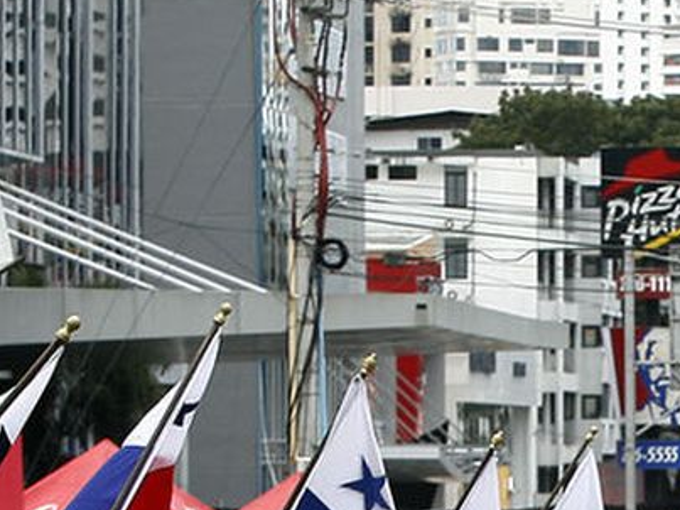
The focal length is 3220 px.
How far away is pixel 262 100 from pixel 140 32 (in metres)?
3.00

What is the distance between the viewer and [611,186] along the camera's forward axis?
2652 inches

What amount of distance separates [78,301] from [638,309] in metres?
28.4

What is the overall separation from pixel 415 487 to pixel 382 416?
2810 millimetres

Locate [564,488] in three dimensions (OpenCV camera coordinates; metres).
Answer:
(1.37, 1.43, 19.57)

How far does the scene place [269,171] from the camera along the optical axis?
6495 centimetres

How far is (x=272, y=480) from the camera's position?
61361mm

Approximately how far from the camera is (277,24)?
4217cm

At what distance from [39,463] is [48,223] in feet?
16.4

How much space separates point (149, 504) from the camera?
48.5ft

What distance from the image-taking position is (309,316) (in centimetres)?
4199

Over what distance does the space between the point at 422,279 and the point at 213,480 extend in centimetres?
1181

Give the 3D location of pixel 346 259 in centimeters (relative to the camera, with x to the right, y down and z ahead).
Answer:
(9, 6, 4373)

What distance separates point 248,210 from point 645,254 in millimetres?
8290

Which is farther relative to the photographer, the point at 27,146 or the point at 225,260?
the point at 225,260

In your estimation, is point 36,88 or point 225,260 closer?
point 36,88

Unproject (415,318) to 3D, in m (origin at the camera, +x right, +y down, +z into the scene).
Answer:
(1.11, 0.92, 47.05)

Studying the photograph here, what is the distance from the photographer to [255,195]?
63347mm

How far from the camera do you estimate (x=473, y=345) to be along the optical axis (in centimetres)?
5142

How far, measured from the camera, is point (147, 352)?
4635 cm

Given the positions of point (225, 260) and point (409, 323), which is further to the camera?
point (225, 260)
